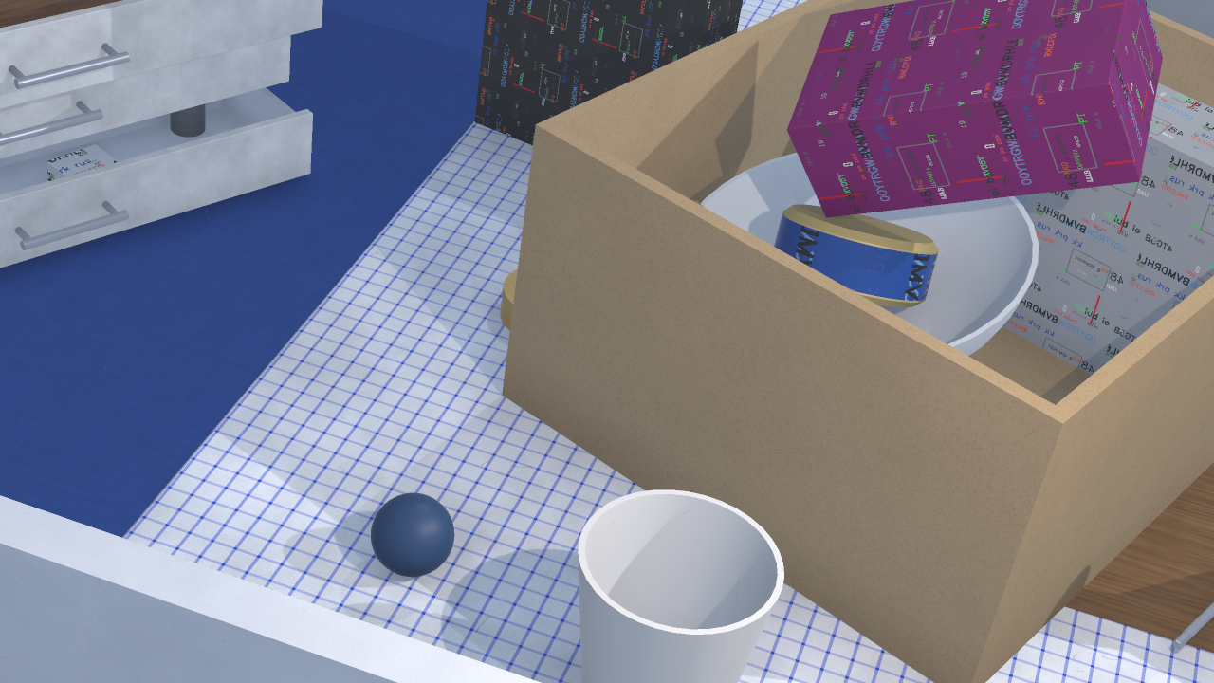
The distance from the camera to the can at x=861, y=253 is 97.1 cm.
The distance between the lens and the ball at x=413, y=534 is 88.6 cm.
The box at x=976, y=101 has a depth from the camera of 91.3 cm.
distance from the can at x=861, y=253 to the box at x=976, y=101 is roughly 10.3 cm
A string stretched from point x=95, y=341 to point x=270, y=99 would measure 43.7 cm.
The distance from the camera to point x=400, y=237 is 114.1 cm.
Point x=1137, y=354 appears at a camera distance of 84.0 cm.
